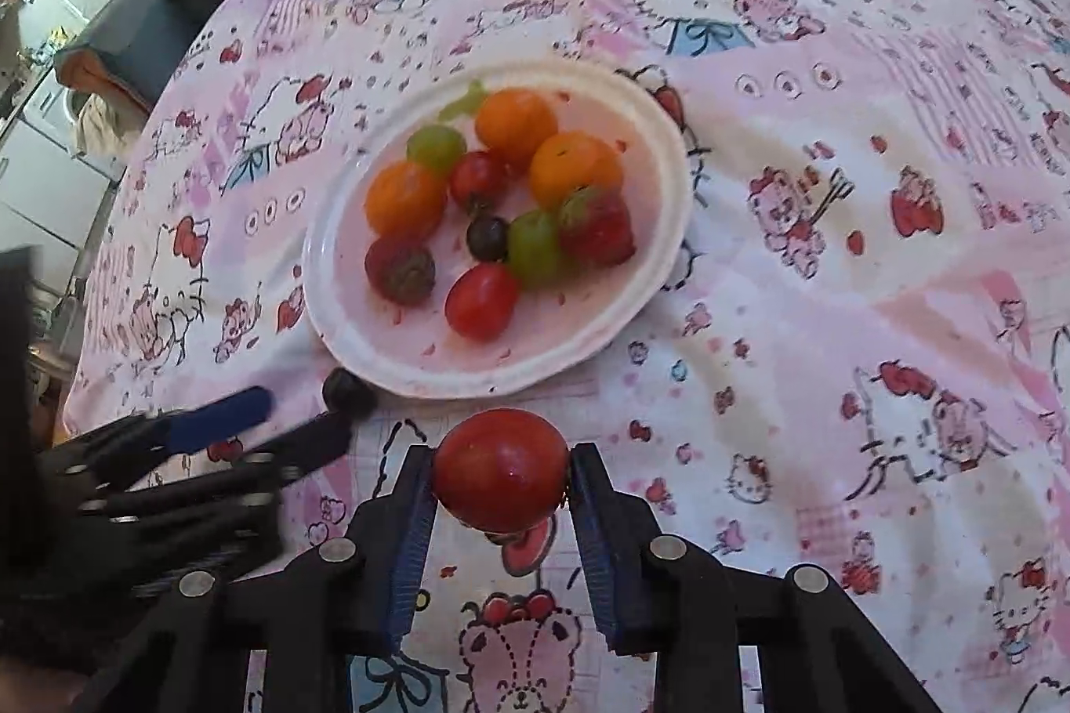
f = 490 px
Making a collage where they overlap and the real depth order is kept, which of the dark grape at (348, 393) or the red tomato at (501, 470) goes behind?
the dark grape
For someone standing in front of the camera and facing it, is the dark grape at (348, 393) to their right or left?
right
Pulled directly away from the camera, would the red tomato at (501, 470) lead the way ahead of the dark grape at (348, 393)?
no
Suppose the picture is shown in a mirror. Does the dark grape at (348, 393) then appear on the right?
yes
